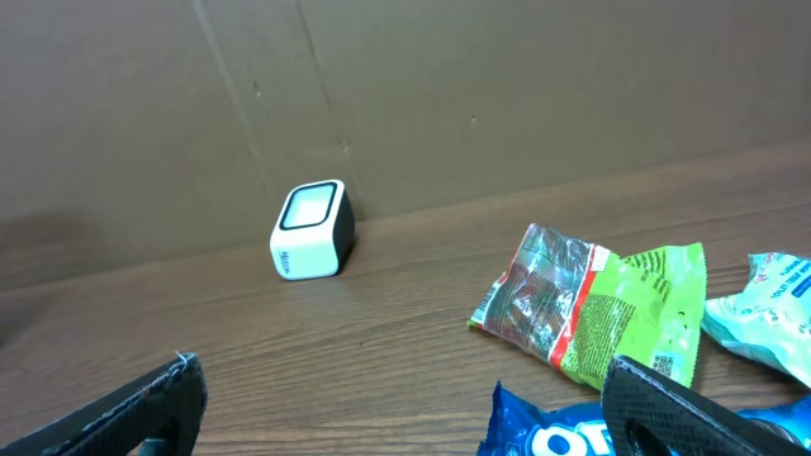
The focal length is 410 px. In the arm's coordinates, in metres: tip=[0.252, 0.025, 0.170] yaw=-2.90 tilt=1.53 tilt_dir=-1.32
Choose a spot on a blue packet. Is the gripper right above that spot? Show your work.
Blue packet: pixel (530, 431)
Spot straight below the gripper: below the image
Error right in the image ≈ 0.037 m
Error up in the image ≈ 0.084 m
Image right, in the arm's axes = (cos(yaw), sin(yaw)) = (cos(-2.90), sin(-2.90)) = (-0.971, -0.239)
Image up, in the arm's axes = (-sin(yaw), cos(yaw)) = (0.239, -0.971)
Move = error right × image right + error up × image up = 0.037 × (-0.971, -0.239) + 0.084 × (0.239, -0.971) = (-0.016, -0.090) m
New position = tip + move = (0.252, 0.025) + (-0.016, -0.090) = (0.236, -0.065) m
Distance to move = √((-0.016)² + (-0.090)²) = 0.091 m
Lined up (within 0.02 m)? 0.091 ≥ 0.02, so no
